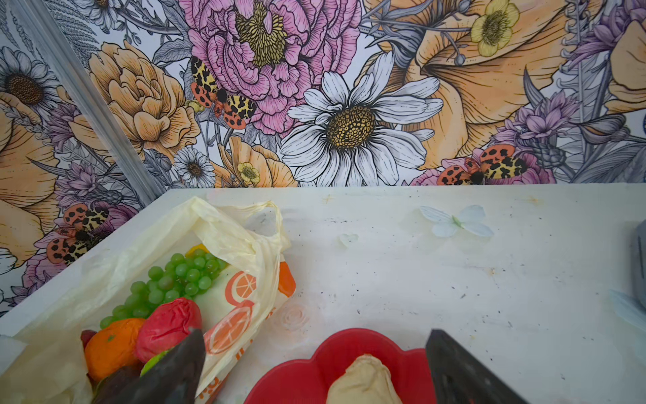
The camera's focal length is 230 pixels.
(1) Could you work out the full three-part move from my fingertips to the plastic bag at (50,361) in centimeters?
Solution: 26.7 to the left; 13.9 down; 8.3 forward
(2) Would the gripper still be short of the red flower-shaped plate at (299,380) after advancing 10 centimeters in the direction it points? Reply YES or NO.
Solution: NO
(3) Based on the hand-eye camera, up or down to aim at the red flower-shaped plate?
Solution: down
